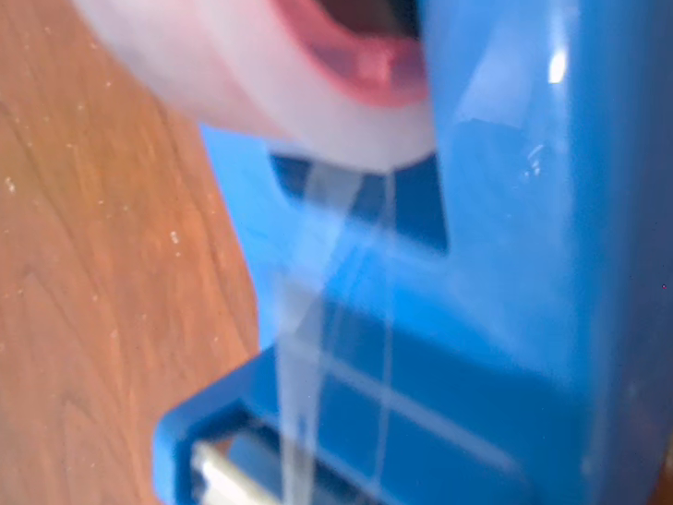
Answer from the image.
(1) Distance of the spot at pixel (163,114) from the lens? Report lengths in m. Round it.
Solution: Close to 0.14 metres.
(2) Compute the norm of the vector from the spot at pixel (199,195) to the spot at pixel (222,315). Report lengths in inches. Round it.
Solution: The distance is about 1 inch.
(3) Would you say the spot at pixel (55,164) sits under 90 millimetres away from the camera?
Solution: No
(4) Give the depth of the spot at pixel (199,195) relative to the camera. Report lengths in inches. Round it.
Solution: Estimated at 5 inches.
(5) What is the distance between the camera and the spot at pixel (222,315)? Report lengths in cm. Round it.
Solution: That's 14 centimetres.
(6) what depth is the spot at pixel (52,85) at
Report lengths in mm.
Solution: I'd say 172 millimetres.
